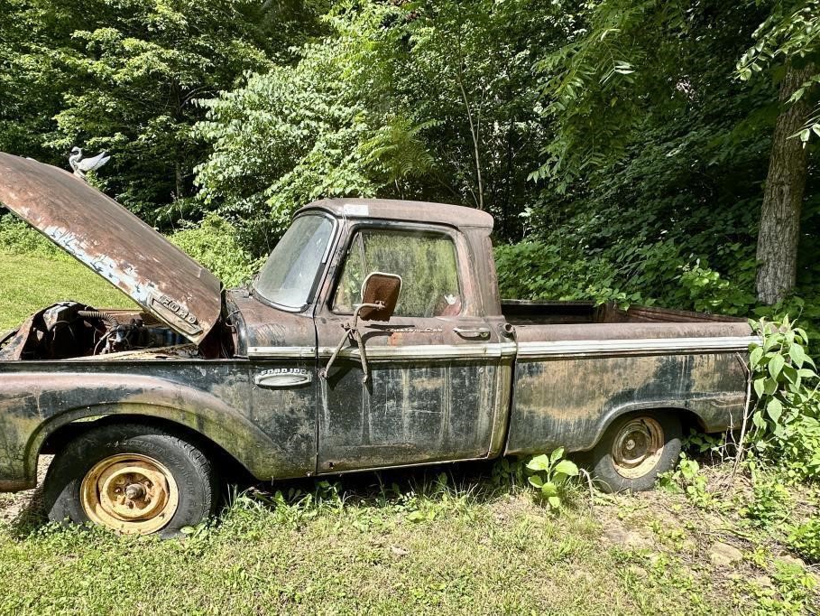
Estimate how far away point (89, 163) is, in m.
3.52
